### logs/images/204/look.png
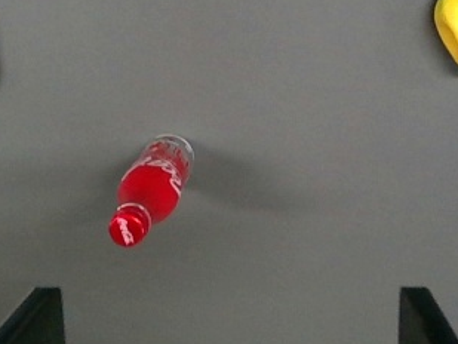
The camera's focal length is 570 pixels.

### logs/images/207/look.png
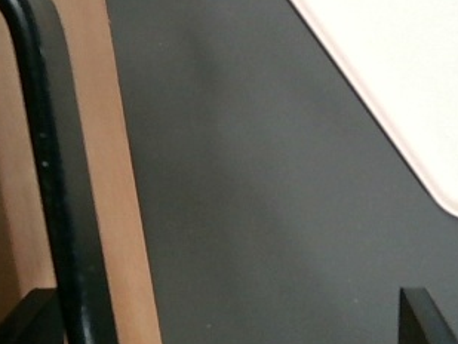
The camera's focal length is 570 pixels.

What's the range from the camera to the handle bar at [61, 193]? It's about 5.5 inches away.
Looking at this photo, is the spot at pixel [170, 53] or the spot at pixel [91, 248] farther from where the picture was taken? The spot at pixel [170, 53] is the more distant one.
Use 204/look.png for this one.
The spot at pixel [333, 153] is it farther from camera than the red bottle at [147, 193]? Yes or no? Yes
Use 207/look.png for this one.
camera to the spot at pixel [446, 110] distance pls 14.4 inches or so.
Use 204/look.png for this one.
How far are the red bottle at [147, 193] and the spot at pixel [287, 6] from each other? That's roughly 9.2 inches.
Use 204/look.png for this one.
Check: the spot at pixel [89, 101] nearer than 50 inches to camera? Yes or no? Yes
